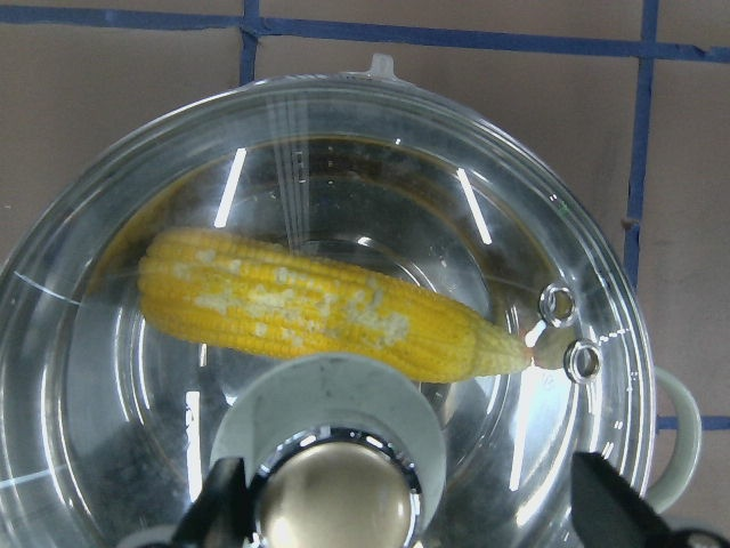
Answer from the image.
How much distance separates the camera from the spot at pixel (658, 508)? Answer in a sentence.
In camera coordinates, the spot at pixel (658, 508) has a depth of 22.1 centimeters.
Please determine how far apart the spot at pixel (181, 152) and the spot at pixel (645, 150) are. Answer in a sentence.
The spot at pixel (645, 150) lies at a distance from the spot at pixel (181, 152) of about 28.2 centimeters.
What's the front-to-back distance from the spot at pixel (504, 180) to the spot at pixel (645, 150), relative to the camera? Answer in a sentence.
The camera's distance to the spot at pixel (645, 150) is greater than its distance to the spot at pixel (504, 180) by 13.6 centimeters.
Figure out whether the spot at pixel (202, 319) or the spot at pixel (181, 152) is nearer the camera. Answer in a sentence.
Of the spot at pixel (181, 152) and the spot at pixel (202, 319), the shallower in depth is the spot at pixel (181, 152).
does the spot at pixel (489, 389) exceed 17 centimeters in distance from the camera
Yes.
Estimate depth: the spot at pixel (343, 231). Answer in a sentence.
The z-distance from the camera to the spot at pixel (343, 231) is 27.7 centimeters.
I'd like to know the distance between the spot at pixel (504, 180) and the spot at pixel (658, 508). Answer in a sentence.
In the real scene, the spot at pixel (504, 180) and the spot at pixel (658, 508) are separated by 15.3 centimeters, point to point.
